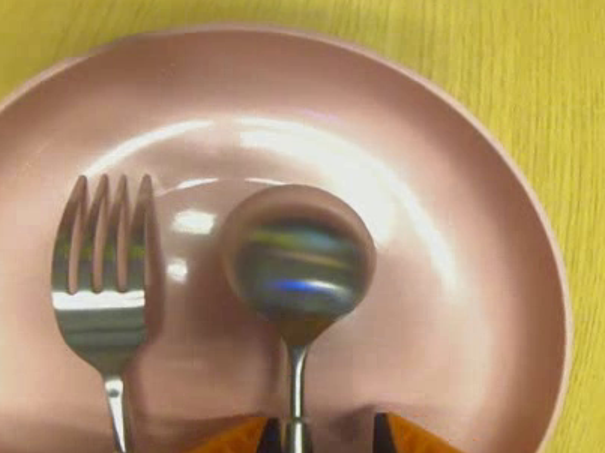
### Camera-to-spot at pixel x=443, y=177 range? Use cm.
approx. 15.3 cm

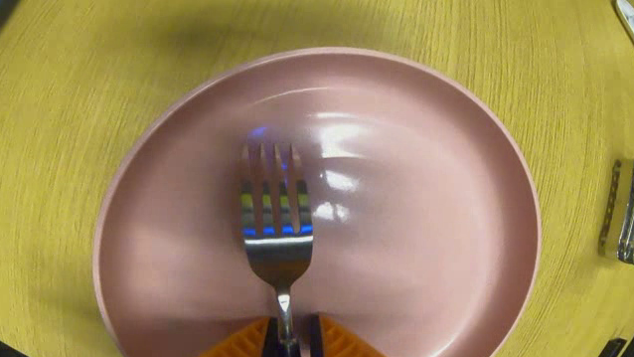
### Camera-to-fork at x=277, y=213 range? Use cm.
approx. 11.9 cm

